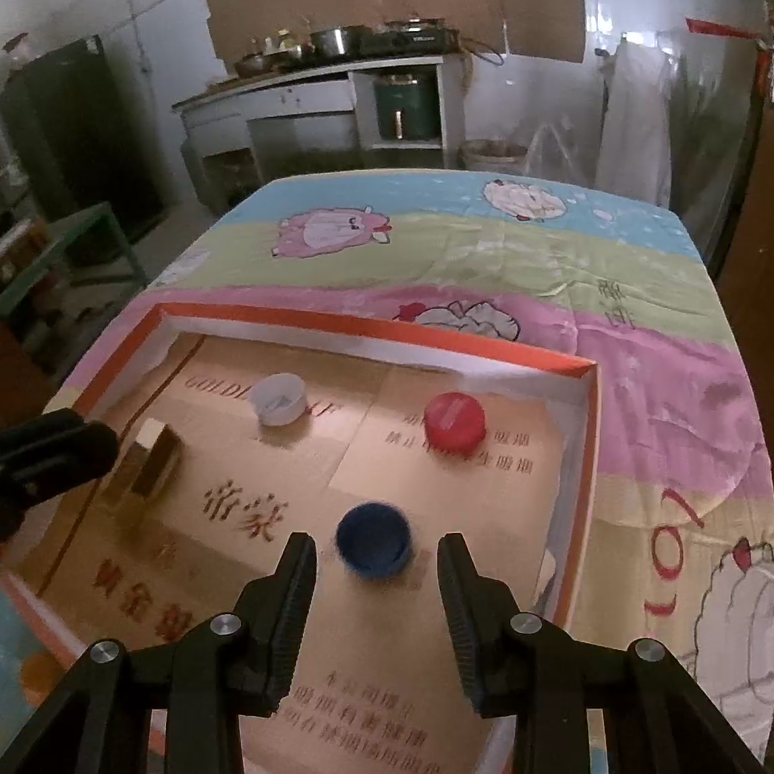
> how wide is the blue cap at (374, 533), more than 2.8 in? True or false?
False.
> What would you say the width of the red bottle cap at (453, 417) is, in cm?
2.9
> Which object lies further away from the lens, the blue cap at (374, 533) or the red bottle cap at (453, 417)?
red bottle cap
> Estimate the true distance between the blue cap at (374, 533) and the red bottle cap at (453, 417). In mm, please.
68
